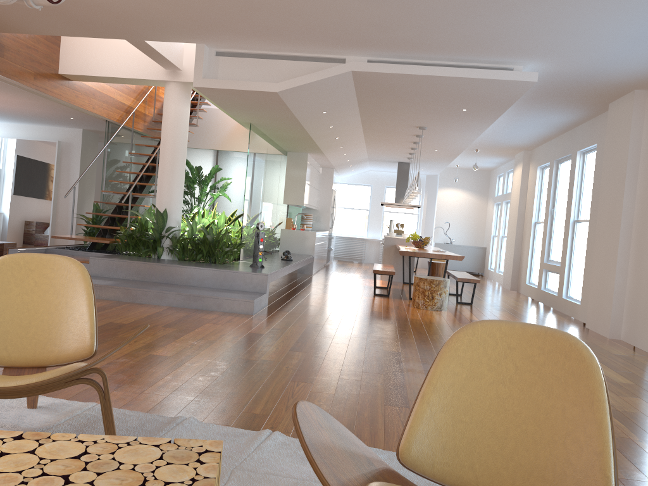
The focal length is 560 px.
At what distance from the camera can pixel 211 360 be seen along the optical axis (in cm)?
378

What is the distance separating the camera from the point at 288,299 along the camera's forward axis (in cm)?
699

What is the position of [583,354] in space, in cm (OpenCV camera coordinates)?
(73, 31, 158)

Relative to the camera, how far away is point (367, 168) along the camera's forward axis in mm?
14530

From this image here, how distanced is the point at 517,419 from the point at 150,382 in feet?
7.36

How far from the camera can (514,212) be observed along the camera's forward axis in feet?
36.4

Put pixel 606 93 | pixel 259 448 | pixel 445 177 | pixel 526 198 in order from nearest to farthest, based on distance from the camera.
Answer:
pixel 259 448 → pixel 606 93 → pixel 526 198 → pixel 445 177

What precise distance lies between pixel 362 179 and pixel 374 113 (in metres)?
7.90

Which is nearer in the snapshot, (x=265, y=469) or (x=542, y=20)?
(x=265, y=469)

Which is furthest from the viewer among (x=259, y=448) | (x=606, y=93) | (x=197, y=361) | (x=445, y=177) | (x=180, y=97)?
(x=445, y=177)

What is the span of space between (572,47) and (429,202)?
10.4m

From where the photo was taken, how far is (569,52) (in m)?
5.04

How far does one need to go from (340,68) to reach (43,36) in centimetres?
376

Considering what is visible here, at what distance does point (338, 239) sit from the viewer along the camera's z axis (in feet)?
50.9

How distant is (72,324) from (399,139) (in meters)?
7.85

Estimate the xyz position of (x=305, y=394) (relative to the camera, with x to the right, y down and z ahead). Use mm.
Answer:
(-103, 869, 3217)

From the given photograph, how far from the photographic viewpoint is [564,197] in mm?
8730

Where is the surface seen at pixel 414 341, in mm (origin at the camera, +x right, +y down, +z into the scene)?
(810, 884, 5039)

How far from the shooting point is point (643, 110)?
6.03 metres

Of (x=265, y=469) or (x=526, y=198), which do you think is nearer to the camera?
(x=265, y=469)

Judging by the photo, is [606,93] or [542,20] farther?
[606,93]

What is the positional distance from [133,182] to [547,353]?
772cm

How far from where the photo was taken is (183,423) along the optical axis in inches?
101
